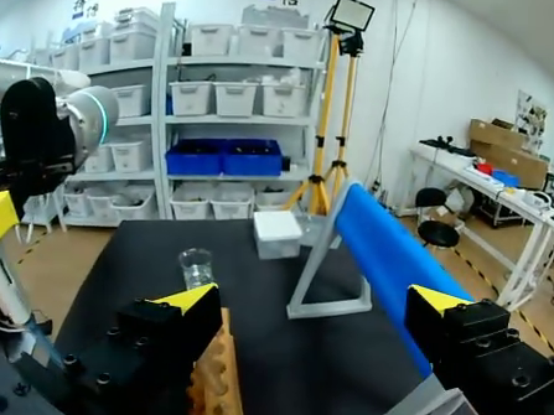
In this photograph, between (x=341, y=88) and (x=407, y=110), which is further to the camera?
(x=407, y=110)

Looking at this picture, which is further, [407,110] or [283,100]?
[407,110]

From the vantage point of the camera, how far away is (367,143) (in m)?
2.457

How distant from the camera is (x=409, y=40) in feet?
6.652

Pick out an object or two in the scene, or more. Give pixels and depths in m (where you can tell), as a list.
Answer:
- rack (217, 403): 0.227 m
- white box (279, 233): 0.616 m
- glass beaker (197, 268)
- blue-bar stand (389, 268): 0.229 m

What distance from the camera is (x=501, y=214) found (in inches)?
88.23

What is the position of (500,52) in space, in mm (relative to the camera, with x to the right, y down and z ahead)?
(2923, -2111, 2069)

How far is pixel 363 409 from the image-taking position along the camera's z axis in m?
0.279

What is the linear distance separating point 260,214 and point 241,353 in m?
0.384

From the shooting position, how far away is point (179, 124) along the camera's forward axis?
2173 millimetres

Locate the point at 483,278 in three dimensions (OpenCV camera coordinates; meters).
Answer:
(1.632, 0.603, 1.560)

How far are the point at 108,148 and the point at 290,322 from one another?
1983mm

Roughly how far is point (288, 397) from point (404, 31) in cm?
293.0

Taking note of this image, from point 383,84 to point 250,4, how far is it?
4.899 ft

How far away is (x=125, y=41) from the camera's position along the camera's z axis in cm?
136.8

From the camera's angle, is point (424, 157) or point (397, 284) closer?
point (397, 284)

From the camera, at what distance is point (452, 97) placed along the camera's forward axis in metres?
2.335

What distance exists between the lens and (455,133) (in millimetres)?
2528
